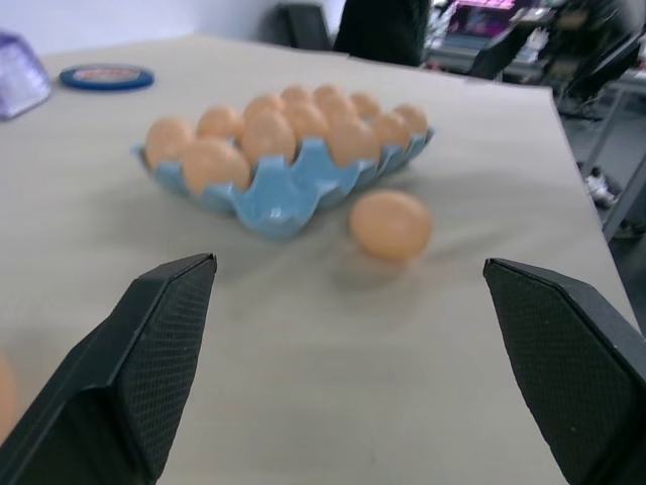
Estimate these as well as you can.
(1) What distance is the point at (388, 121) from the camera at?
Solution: Looks like 31.3 cm.
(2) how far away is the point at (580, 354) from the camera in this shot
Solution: Its depth is about 6.6 cm.
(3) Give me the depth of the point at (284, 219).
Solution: I'd estimate 23.1 cm.
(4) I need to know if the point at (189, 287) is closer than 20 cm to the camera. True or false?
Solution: True
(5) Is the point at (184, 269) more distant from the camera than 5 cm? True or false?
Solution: True
